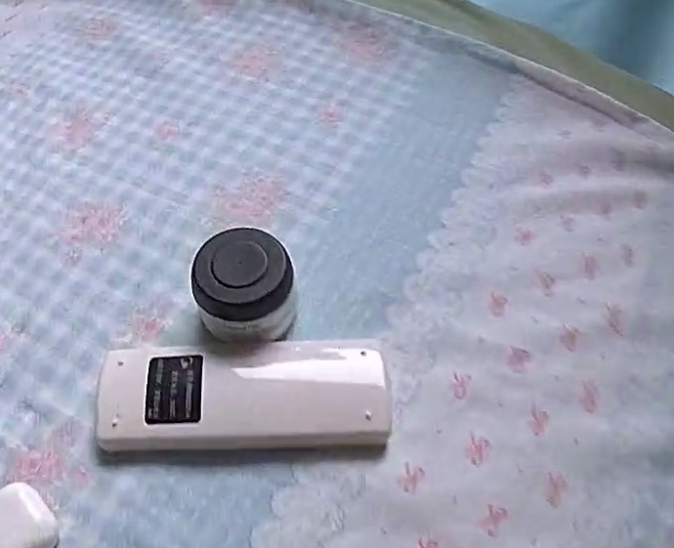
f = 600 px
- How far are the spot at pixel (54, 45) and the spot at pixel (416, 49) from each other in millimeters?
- 333mm.
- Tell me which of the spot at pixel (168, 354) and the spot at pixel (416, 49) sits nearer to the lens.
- The spot at pixel (168, 354).
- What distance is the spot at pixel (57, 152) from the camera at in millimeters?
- 421mm.
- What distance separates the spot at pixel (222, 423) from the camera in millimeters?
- 289mm.
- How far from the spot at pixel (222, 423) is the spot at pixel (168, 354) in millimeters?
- 52mm.
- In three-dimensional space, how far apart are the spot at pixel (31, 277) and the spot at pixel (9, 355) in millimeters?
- 57mm.
